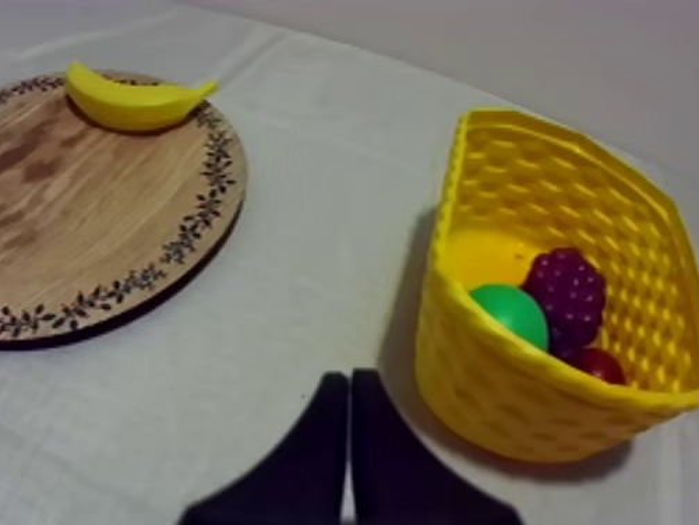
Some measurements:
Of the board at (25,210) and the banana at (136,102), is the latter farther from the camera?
Yes.
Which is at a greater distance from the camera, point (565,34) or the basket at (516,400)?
Point (565,34).
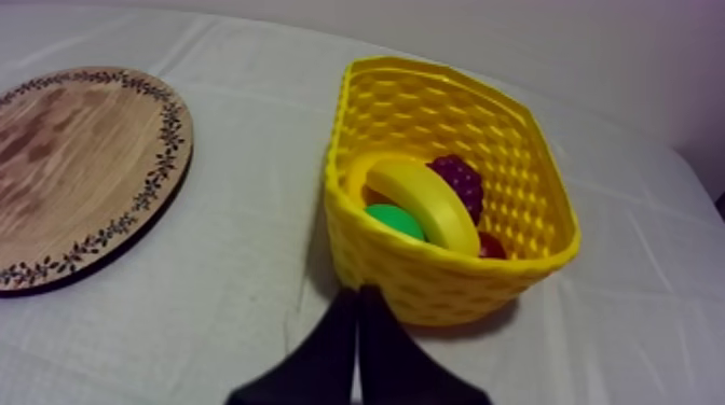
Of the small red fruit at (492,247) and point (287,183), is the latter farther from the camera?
Yes.
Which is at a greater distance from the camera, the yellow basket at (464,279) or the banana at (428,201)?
The banana.
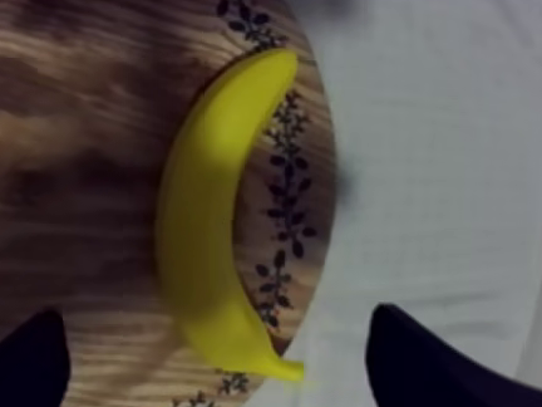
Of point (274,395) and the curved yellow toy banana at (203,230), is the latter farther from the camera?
No.
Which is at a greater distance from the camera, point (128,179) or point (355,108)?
Point (355,108).
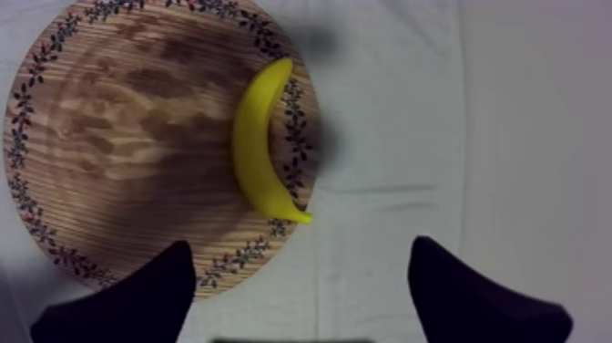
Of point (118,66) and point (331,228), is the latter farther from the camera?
Yes.
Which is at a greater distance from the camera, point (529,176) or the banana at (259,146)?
Point (529,176).
